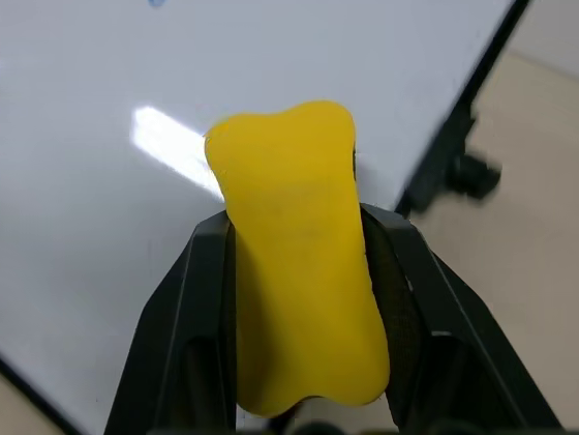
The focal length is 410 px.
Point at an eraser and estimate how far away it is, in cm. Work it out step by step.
Pixel: (297, 249)
Edges: (278, 113), (316, 395)
Apparent size = √((316 − 278)² + (395 − 113)²) = 285 px
Physical size ≈ 6.3 cm
Depth = focal length × physical size ÷ apparent size = 410 × 6.3 ÷ 285 = 9.1 cm
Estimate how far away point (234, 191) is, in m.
0.093
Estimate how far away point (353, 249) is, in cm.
8.5
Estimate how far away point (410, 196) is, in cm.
11.5
